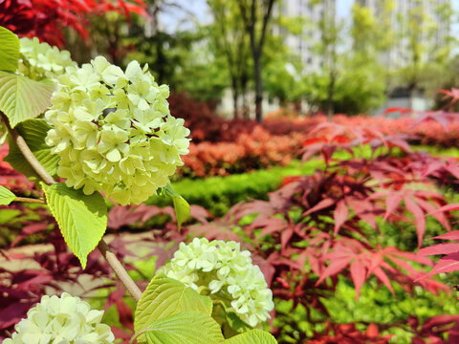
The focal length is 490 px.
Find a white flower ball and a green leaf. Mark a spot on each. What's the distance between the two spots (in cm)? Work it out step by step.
White flower ball: at (114, 131), depth ≈ 35.8 cm
Green leaf: at (77, 217), depth ≈ 35.8 cm
Difference across the image ≈ 6.9 cm
Depth difference = 35.8 - 35.8 = 0.0 cm
Distance = √(difference across the image² + depth difference²) = √(6.9² + 0.0²) = 6.9 cm
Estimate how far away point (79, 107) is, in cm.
36.0
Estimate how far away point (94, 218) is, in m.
0.361
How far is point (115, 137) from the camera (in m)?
0.359
